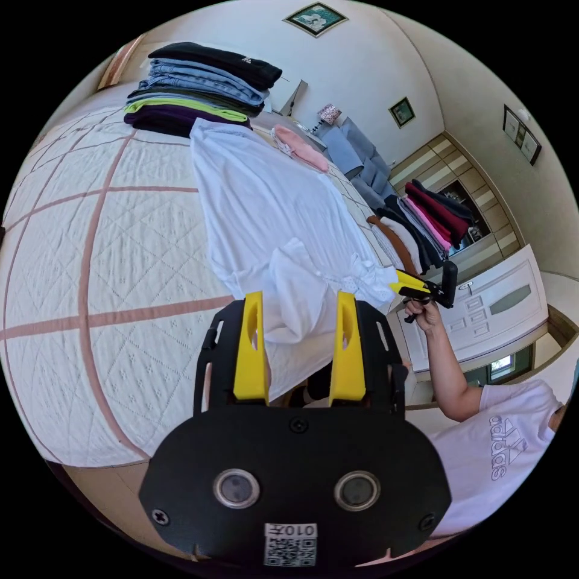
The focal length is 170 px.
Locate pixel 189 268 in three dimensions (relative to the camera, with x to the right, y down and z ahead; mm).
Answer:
(-118, -32, 173)

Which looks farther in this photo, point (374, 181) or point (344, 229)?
point (374, 181)

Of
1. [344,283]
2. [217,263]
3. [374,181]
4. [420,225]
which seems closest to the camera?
[217,263]

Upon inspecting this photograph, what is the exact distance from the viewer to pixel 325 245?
0.367 metres

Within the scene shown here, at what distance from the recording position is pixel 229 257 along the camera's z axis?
0.680 ft

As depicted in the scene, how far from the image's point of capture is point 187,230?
7.36 inches

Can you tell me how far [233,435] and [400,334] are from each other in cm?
244.9

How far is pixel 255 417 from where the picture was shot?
0.158 feet

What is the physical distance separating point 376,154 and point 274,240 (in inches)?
124.29

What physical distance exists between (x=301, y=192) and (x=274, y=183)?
0.096 metres

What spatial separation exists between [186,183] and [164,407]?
31.5 cm

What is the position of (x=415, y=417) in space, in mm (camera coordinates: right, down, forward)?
(1049, 1036, 978)

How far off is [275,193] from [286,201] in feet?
0.103

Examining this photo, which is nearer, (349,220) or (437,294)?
(437,294)

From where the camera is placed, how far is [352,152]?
1.405 meters

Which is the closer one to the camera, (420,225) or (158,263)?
(158,263)

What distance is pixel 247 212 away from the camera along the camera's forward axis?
264 millimetres

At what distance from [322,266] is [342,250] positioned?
0.125 m

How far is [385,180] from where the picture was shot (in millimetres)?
2407

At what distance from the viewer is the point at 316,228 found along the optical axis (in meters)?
0.376

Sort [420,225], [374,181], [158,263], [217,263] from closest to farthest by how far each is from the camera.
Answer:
[158,263] < [217,263] < [420,225] < [374,181]

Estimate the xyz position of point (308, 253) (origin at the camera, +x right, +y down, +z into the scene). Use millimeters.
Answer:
(31, -79, 313)

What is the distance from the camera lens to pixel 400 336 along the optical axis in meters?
1.932
